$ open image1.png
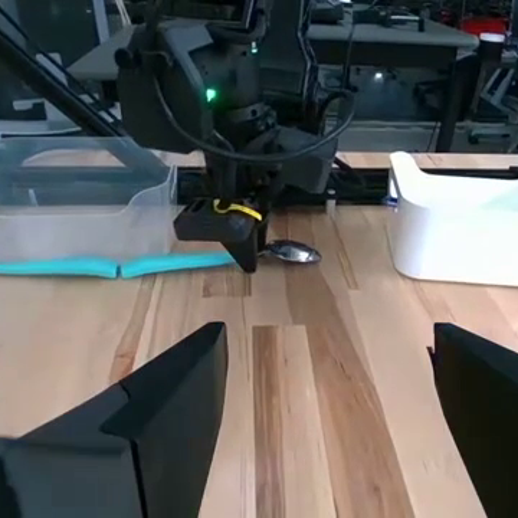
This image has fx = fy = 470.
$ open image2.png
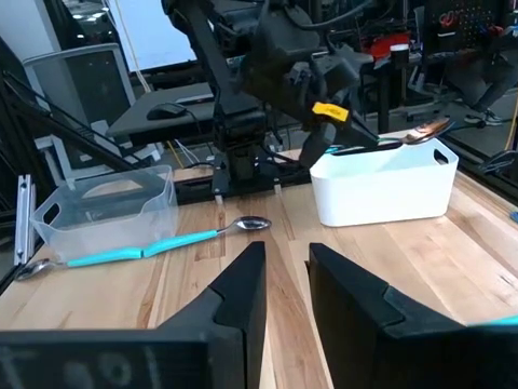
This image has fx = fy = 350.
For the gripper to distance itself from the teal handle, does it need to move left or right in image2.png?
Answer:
Right
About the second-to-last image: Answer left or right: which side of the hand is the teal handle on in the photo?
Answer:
Left
